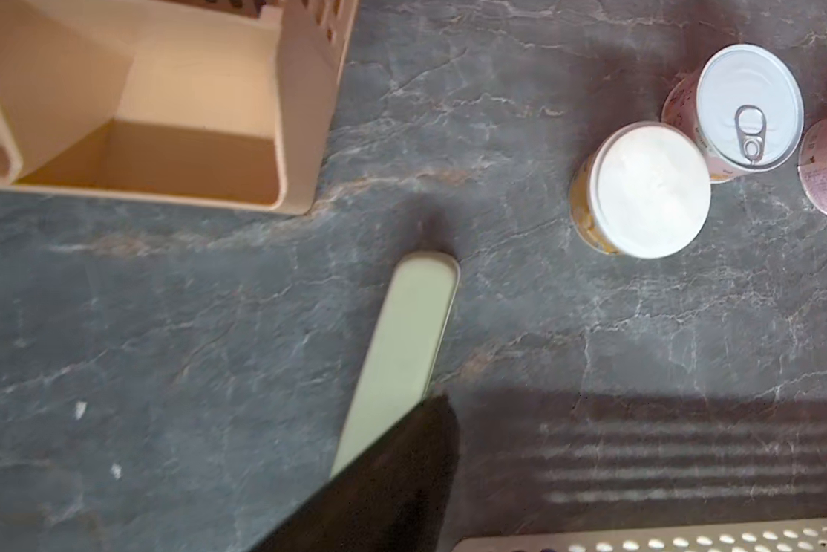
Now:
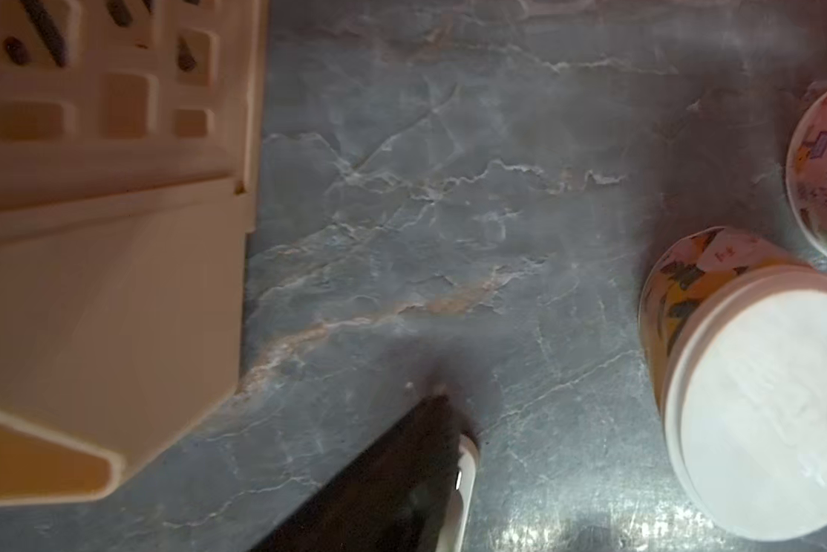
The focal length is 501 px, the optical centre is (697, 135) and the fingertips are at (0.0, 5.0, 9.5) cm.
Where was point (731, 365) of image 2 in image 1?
[623, 156]
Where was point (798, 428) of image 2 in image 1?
[656, 193]
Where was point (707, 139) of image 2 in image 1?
[614, 97]
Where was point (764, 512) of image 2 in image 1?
[637, 233]
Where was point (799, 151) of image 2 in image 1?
[668, 106]
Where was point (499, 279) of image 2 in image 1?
[482, 164]
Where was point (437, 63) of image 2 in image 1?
[456, 34]
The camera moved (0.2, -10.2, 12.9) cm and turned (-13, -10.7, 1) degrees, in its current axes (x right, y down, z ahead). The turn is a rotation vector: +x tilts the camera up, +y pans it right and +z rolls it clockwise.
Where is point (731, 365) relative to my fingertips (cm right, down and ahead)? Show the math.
In image 1: (623, 156)
Lens distortion: small
Corrected for the turn = (623, 156) rotated by (13, 10.7, -1) degrees = (716, 42)
Parallax in y = 42 - 365 = -323 px
Pixels from centre = 42 - 135 = -93 px
Depth = (focal length * move down - pixels from centre * move ahead) / parallax = (501 * (-10.2) - (-93) * 12.9) / (-323) = (-5110.2 - (-1199.7)) / (-323) = -3910.5 / (-323) = 12.1 cm
Right of the camera ≈ 0.8 cm
Down from the camera ≈ 5.2 cm
Offset = (right, down, depth) - fingertips = (0.8, 5.2, 12.1) - (0.0, 5.0, 9.5) = (0.8, 0.2, 2.6) cm
Would the fingertips close on that exact spot? no
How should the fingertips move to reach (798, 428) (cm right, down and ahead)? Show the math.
In image 1: (656, 193)
Lens distortion: small
Corrected for the turn = (656, 193) rotated by (13, 10.7, -1) degrees = (750, 78)
Parallax in y = 78 - 428 = -350 px
Pixels from centre = 78 - 135 = -57 px
Depth = (focal length * move down - pixels from centre * move ahead) / parallax = (501 * (-10.2) - (-57) * 12.9) / (-350) = (-5110.2 - (-735.3)) / (-350) = -4374.9 / (-350) = 12.5 cm
Right of the camera ≈ 2.5 cm
Down from the camera ≈ 6.9 cm
Offset = (right, down, depth) - fingertips = (2.5, 6.9, 12.5) - (0.0, 5.0, 9.5) = (2.5, 1.9, 3.0) cm
Would the fingertips close on that exact spot? no
